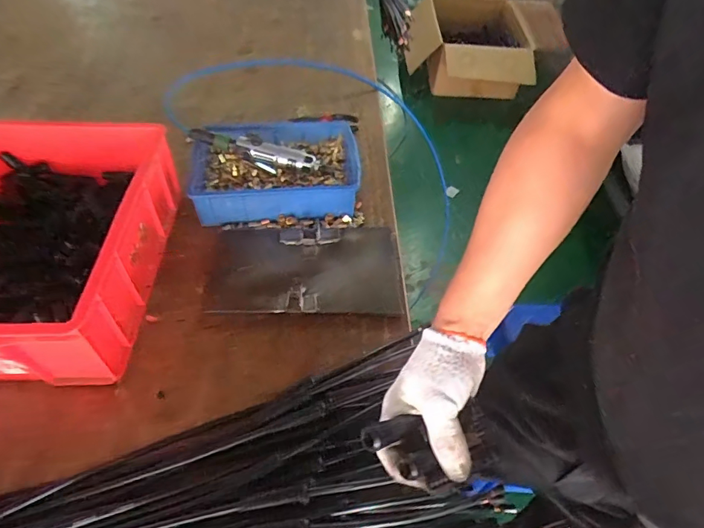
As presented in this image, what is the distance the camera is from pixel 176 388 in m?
0.613

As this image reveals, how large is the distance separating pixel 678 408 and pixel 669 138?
0.566ft

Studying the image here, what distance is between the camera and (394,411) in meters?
0.426

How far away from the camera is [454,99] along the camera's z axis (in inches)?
98.88

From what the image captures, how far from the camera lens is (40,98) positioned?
1.104 meters

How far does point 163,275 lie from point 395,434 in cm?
48.5

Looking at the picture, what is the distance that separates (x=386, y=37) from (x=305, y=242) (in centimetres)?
171.7

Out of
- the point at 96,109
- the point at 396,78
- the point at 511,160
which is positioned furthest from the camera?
the point at 396,78

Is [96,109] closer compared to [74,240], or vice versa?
[74,240]

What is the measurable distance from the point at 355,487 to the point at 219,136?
0.625 meters

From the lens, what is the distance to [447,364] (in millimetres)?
409

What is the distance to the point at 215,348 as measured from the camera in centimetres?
64.8

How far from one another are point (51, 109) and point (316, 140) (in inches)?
29.05

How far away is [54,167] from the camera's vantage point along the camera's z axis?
0.791 m

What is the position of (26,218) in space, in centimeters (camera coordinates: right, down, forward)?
(-49.8, -7.0, 68.5)

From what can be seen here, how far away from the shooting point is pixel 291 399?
55.5 cm

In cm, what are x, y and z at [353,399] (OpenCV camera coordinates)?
(0.2, 17.0, 56.4)

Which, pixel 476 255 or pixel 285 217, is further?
pixel 285 217

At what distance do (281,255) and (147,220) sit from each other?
0.216 metres

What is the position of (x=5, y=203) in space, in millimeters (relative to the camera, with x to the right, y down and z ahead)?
(-535, -94, 692)

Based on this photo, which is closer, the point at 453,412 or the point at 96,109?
the point at 453,412

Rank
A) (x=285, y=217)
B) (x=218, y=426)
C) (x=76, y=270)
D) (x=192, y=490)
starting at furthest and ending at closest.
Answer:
(x=285, y=217), (x=76, y=270), (x=218, y=426), (x=192, y=490)

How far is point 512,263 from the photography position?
423 mm
